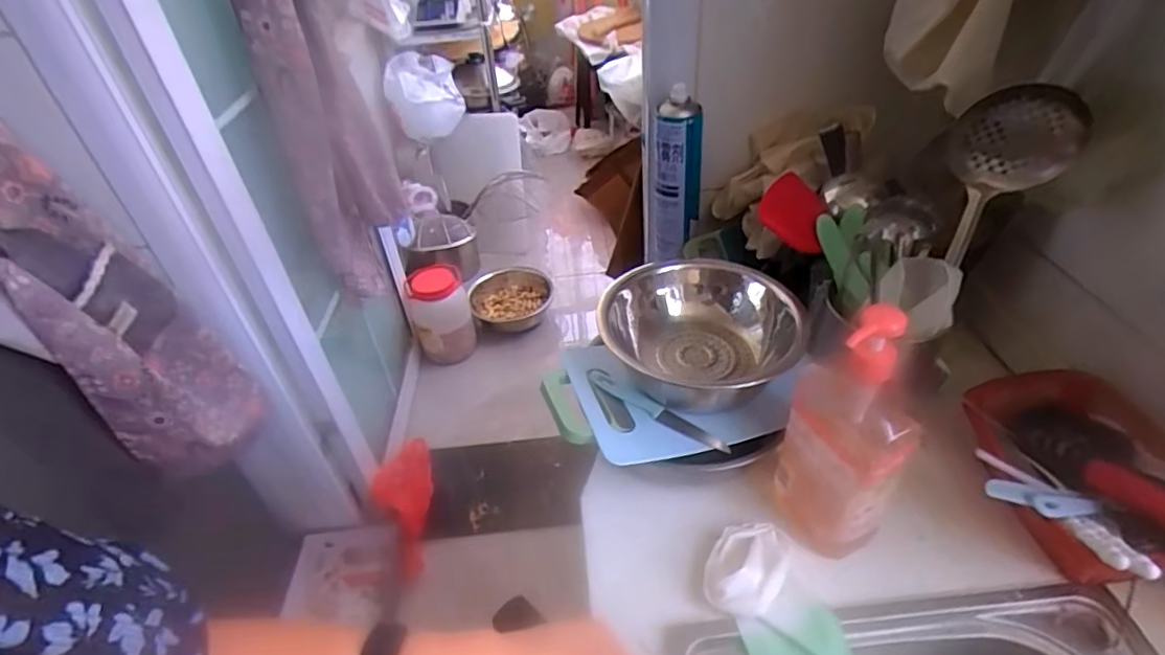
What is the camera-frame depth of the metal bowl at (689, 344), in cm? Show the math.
Edge pixels: (599, 335), (807, 335)
Actual size across the line of sight: about 24.0 cm
Size in pixels = 807 - 599 = 208 px
Focal length: about 590 px
Distance = focal length * actual size / size in pixels = 590 * 24.0 / 208 = 68.1 cm
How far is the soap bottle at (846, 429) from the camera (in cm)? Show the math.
Edge pixels: (888, 304), (819, 553)
Actual size across the line of sight: about 23.7 cm
Size in pixels = sqrt((888 - 819)^2 + (553 - 304)^2) = 258 px
Distance = focal length * actual size / size in pixels = 590 * 23.7 / 258 = 54.2 cm
